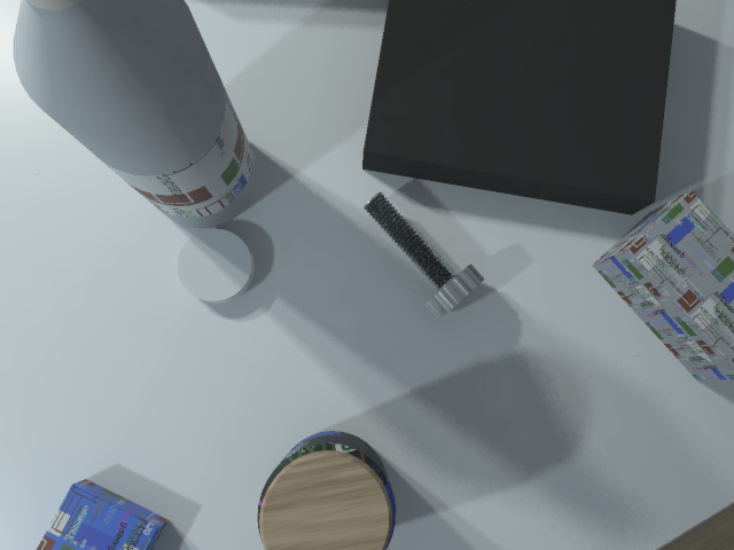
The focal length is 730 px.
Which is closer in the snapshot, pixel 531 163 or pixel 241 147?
pixel 241 147

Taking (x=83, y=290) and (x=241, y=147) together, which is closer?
(x=241, y=147)

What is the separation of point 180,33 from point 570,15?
0.341m

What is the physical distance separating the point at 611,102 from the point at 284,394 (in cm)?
34.1

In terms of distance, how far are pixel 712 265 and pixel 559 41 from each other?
20.8 centimetres

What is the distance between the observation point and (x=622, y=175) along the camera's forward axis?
0.550 metres

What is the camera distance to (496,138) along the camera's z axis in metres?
0.552

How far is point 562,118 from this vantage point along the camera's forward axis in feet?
1.821

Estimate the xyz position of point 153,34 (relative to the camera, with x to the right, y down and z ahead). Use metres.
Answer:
(-0.097, -0.109, 0.337)

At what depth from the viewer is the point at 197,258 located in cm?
56.6

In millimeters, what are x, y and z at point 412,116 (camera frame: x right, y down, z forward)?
(35, -121, 553)

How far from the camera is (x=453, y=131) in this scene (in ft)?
1.811

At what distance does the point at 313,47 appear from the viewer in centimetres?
61.0

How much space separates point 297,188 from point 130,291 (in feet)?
0.504

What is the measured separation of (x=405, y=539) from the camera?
55.7cm

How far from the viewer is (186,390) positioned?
1.868 feet
